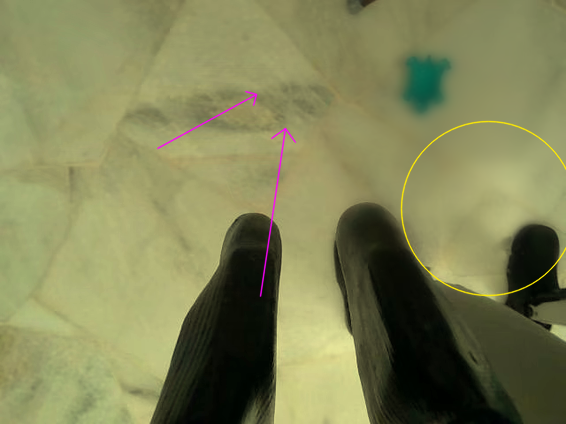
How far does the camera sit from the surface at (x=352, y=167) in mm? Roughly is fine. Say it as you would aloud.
Six hundred nineteen millimetres
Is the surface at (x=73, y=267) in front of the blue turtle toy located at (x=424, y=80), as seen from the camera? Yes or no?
No
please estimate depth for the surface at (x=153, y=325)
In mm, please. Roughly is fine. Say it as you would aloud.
Six hundred seventy-eight millimetres
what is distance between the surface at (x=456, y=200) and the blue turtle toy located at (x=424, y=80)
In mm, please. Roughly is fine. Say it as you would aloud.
Two hundred four millimetres
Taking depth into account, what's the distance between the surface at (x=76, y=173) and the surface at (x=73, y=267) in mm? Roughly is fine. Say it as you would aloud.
One hundred eighty millimetres
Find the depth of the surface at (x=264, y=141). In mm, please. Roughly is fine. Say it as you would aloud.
Six hundred thirty-two millimetres
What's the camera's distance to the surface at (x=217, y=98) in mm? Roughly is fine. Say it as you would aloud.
Six hundred thirty-five millimetres
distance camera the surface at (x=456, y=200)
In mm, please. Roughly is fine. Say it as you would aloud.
Six hundred seven millimetres
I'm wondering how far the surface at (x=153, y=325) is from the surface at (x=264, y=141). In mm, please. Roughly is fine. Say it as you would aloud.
Four hundred three millimetres
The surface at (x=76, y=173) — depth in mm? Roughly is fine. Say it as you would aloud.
Six hundred seventy-five millimetres
